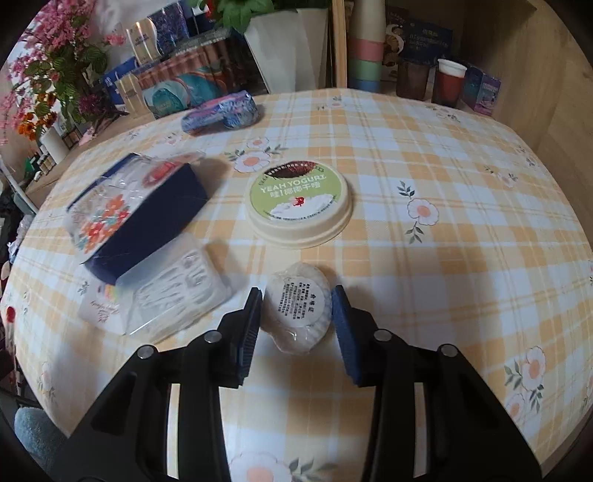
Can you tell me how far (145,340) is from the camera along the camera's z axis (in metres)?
0.130

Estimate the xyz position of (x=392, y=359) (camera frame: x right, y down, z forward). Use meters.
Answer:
(0.032, 0.041, 0.064)

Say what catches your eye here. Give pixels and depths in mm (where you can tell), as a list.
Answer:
- small round white packet [298,310]: 112 mm
- clear plastic box [178,293]
- counter [463,241]: 154 mm
- yogurt lid [300,208]: 163 mm
- blue coffee bag [148,219]: 162 mm

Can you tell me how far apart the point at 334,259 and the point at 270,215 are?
55 mm

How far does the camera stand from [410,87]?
360 millimetres

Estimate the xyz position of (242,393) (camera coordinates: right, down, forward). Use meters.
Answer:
(-0.033, 0.093, 0.110)

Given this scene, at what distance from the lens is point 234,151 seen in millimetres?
250

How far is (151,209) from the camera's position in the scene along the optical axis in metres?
0.162

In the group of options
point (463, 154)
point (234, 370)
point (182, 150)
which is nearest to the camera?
point (234, 370)

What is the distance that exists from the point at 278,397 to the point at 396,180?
0.203 m

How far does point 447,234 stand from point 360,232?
0.250 feet

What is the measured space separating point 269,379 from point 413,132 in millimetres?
313

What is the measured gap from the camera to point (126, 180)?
18.8cm

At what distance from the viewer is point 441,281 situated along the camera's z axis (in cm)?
13.8

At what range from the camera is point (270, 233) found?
163mm

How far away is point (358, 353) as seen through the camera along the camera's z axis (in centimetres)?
7.1

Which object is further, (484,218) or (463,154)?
(463,154)

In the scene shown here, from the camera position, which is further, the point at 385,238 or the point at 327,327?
the point at 385,238
